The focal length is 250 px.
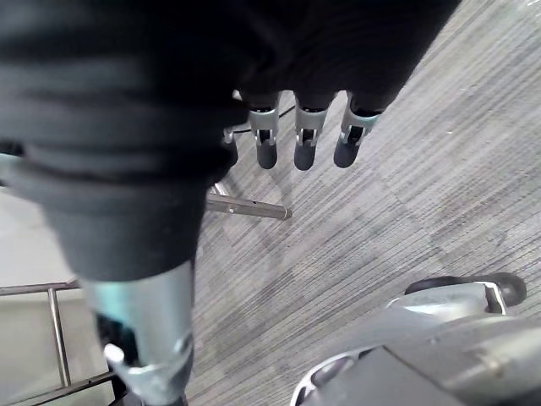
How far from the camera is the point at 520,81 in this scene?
458 mm

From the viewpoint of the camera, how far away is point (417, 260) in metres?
0.532

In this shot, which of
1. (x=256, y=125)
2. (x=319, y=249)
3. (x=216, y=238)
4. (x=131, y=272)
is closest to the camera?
(x=131, y=272)

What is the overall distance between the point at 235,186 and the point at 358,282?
469 millimetres

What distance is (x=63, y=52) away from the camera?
0.039 metres

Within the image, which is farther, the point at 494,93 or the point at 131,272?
the point at 494,93

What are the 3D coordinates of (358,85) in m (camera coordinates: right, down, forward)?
(0.030, -0.039, 0.079)

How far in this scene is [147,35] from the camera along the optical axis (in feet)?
0.134

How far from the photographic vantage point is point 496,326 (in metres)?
0.130

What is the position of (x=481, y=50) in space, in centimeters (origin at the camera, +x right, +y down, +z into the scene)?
(43.0, -32.0, 49.3)

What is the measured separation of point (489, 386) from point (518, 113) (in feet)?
1.893

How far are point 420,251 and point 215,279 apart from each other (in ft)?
1.989

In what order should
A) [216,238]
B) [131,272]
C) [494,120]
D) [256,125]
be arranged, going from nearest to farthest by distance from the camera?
[131,272], [256,125], [494,120], [216,238]

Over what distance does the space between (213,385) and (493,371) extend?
0.918m

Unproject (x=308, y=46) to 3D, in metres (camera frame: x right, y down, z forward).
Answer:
(0.011, -0.040, 0.061)

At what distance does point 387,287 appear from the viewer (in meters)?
0.560

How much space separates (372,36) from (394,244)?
0.573m

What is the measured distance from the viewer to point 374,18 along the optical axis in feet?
0.182

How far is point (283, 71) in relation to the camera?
6.9 centimetres

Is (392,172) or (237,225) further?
(237,225)

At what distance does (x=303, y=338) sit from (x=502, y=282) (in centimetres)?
43.7

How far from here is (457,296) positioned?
0.846 feet
